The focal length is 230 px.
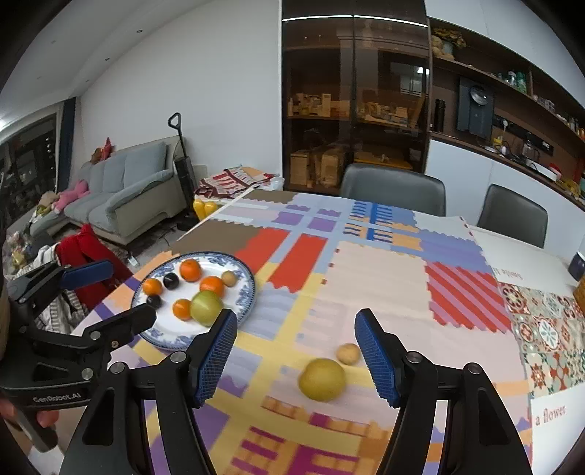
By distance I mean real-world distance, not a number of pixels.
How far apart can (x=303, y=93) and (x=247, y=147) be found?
2.235 ft

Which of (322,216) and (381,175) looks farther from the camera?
(381,175)

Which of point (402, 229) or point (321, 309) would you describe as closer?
point (321, 309)

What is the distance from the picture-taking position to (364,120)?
104.9 centimetres

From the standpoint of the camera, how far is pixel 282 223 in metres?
0.547

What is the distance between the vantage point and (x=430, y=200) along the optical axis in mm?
643

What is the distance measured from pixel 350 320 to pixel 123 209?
6.128 feet

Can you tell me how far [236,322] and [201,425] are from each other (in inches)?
6.95

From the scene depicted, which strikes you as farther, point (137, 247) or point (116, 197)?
point (137, 247)

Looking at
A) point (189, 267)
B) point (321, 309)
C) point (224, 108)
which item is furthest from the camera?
point (224, 108)

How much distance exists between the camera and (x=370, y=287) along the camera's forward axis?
0.362 metres

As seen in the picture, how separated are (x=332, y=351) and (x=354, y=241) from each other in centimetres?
27.4

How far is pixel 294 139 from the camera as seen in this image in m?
1.315

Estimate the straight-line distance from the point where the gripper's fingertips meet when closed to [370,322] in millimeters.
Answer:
45

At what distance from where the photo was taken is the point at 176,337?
0.262m

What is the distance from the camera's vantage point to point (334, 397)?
0.631 ft

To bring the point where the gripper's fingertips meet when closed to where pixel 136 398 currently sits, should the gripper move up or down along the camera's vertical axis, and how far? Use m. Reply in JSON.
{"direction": "down", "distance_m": 0.020}

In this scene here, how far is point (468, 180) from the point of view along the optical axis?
881mm

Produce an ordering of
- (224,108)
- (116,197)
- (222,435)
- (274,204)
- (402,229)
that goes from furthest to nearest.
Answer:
(224,108) > (116,197) > (274,204) > (402,229) > (222,435)

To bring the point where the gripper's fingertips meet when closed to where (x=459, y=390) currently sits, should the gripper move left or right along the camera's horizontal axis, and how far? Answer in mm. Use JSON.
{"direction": "right", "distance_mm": 61}

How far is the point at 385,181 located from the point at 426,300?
0.478 metres

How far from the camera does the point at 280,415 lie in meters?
0.196

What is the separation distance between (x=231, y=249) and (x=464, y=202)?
3.867ft

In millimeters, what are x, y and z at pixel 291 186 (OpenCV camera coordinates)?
(-30, -434, 1444)

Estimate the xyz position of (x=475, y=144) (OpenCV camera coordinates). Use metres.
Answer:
(1.211, -0.726, 1.025)

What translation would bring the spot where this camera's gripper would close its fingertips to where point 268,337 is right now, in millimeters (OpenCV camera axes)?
(-38, 77, 155)

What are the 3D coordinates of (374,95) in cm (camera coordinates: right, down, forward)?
(49.4, -98.3, 110.3)
